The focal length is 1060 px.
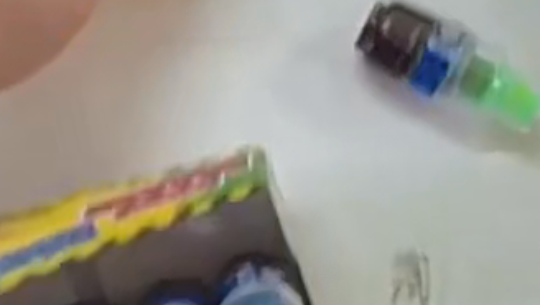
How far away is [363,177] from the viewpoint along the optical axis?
0.448m

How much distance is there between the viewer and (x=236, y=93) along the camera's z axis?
1.477ft

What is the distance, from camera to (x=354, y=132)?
0.449 meters

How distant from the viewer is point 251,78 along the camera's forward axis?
45.1 cm

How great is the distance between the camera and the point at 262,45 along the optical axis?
1.478 ft

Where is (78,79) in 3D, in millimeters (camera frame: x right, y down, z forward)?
(-81, -31, 448)

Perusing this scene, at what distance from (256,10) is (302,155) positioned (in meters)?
0.065

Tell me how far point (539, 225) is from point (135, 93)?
17.8 cm

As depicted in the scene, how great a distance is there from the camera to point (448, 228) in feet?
1.453

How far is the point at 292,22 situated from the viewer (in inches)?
17.70

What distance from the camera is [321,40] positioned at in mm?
450

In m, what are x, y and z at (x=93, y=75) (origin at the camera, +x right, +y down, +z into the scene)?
(-0.075, -0.033, 0.449)

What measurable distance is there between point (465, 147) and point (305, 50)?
0.079 metres

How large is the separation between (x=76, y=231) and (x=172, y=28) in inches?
4.41

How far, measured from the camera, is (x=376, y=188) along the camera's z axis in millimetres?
447

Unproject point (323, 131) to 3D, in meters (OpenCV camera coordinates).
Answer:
(0.023, -0.009, 0.449)

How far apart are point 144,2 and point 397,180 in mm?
132

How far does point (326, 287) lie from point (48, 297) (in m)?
0.114
